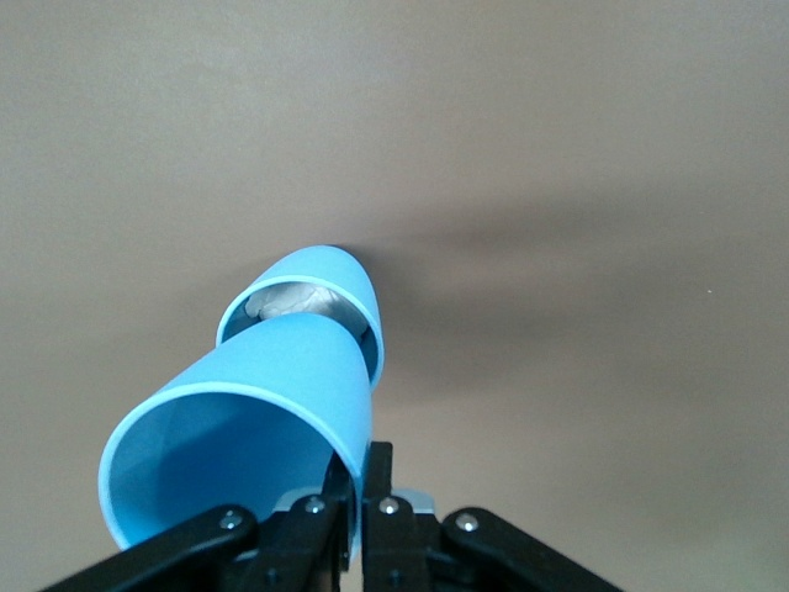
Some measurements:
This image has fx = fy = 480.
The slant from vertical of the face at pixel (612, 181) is 90 degrees.
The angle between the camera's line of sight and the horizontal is 72 degrees.
